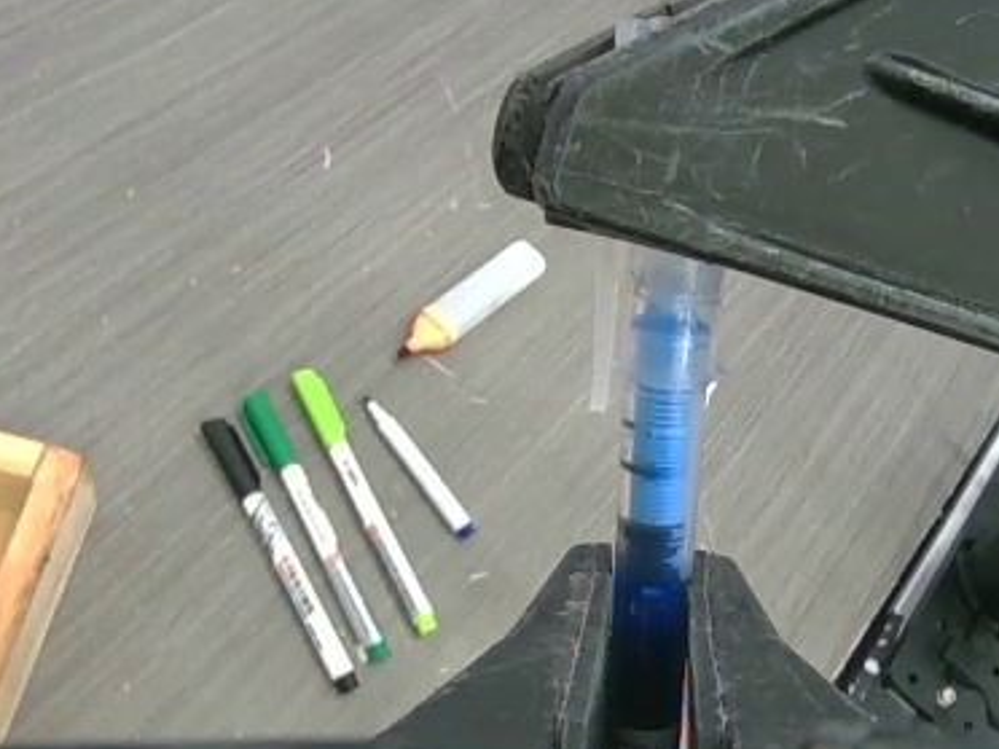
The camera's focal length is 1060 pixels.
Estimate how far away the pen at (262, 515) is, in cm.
49.0
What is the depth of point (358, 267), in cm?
55.5
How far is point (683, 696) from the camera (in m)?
0.128
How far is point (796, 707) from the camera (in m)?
0.088
